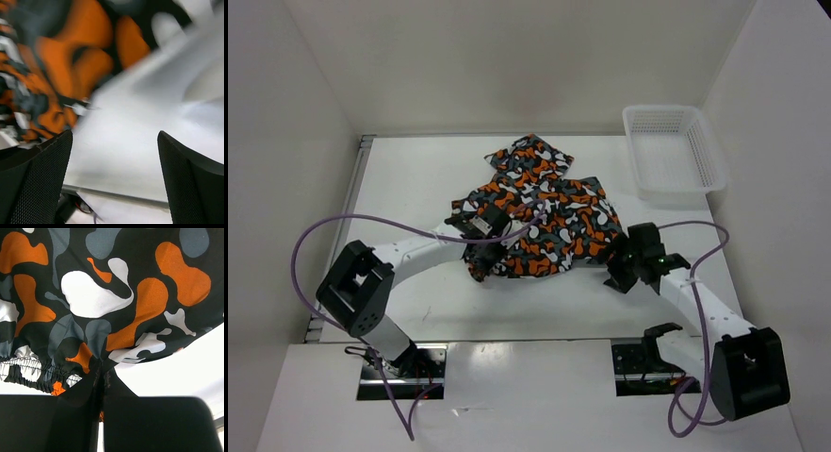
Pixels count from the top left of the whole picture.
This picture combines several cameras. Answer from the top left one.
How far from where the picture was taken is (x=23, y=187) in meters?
0.078

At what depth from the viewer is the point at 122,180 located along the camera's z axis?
0.316 m

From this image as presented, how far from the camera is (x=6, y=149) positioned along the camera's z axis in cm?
35.0

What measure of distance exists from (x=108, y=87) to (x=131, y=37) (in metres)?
0.065

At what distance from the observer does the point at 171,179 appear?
10.5 cm

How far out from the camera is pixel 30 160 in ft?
0.285

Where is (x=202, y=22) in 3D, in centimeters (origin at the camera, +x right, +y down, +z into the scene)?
(5.8, -5.7, 11.3)

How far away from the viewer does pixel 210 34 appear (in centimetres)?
11.4

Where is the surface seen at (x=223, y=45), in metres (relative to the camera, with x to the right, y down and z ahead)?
(0.072, -0.043, 0.113)

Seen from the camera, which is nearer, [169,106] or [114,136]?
[169,106]

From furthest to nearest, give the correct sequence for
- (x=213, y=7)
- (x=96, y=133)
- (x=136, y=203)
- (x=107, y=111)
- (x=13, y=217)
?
(x=136, y=203) > (x=96, y=133) > (x=107, y=111) > (x=213, y=7) > (x=13, y=217)

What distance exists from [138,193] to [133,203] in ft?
0.116

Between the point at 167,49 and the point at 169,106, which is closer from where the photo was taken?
the point at 167,49

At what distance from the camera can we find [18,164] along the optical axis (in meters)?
0.081

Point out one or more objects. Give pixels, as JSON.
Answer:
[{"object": "shorts", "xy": [38, 70]}]

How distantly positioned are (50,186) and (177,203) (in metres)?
0.071

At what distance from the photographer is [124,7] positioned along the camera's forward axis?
0.454ft

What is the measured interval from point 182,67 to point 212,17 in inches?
1.56
